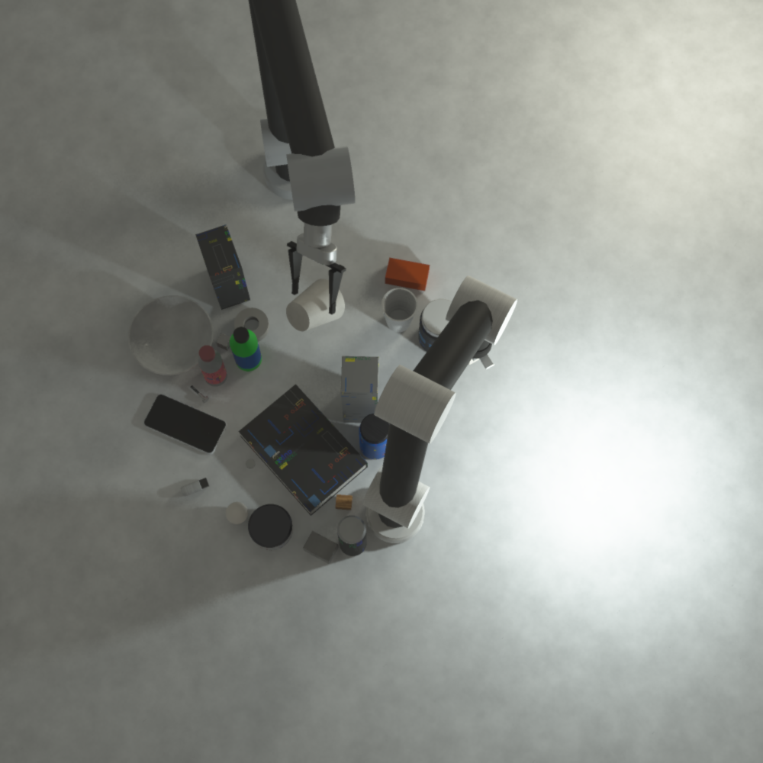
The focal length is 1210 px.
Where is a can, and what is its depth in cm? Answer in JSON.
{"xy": [270, 526], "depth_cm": 229.7}
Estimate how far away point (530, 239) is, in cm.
252.8
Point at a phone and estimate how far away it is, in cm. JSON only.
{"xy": [185, 423], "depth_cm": 238.9}
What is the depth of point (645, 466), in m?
2.37
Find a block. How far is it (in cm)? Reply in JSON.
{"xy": [407, 274], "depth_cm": 246.5}
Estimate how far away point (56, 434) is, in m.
2.39
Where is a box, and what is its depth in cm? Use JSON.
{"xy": [358, 387], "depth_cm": 221.5}
